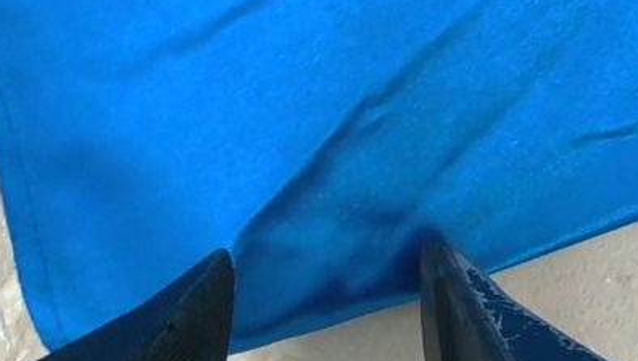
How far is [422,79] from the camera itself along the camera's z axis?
0.469 feet

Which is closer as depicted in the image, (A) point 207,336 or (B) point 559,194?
(A) point 207,336

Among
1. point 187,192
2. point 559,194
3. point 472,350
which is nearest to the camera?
point 472,350

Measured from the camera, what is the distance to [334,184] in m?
0.15

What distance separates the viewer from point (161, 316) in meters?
0.11

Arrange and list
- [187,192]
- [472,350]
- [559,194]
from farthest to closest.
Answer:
[187,192], [559,194], [472,350]

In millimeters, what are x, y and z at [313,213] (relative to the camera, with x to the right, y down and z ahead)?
(-1, 7, 154)

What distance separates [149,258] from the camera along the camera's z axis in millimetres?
168

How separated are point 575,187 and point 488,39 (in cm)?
3.5

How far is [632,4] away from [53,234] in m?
0.14

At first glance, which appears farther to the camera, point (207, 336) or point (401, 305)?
point (401, 305)

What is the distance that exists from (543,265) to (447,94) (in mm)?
42

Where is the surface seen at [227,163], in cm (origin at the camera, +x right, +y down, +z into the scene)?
(-2.0, -0.4, 15.7)

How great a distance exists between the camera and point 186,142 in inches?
6.26

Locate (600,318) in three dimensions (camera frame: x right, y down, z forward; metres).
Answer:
(0.060, 0.029, 0.145)

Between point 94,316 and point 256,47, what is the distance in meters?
0.08

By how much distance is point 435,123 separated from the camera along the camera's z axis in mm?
144

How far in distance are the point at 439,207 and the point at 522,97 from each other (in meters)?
0.03

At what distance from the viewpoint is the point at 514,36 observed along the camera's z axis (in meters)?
0.14

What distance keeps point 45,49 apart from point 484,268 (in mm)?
111

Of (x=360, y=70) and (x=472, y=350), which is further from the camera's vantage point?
(x=360, y=70)

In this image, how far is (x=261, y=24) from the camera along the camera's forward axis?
150 mm

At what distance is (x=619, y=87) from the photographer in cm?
13.3
